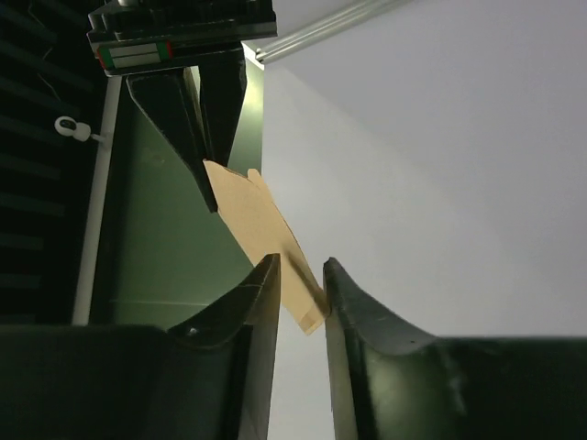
What's the camera depth reading for the spot at pixel (564, 197)? No need to be exact. Reply in plain English. Answer: I'd say 21 in.
The spot at pixel (206, 420) or the spot at pixel (48, 52): which one is farther away from the camera? Reply in plain English. Answer: Looks like the spot at pixel (48, 52).
Estimate the camera's range to the spot at pixel (304, 357). No need to be exact. Reply in plain English. Answer: Looks like 28 in.
What's the range from the camera to the spot at pixel (490, 45)? No need to be exact. Reply in plain English. Answer: Close to 25 in.
What's the depth of the spot at pixel (354, 169) in this frame? No need to be exact. Reply in plain English. Answer: The camera is 29 in from the spot at pixel (354, 169).
Estimate the real-world distance between the spot at pixel (354, 169) and the spot at pixel (564, 197). No need to be exact. Reply in plain English. Answer: Around 14 in.
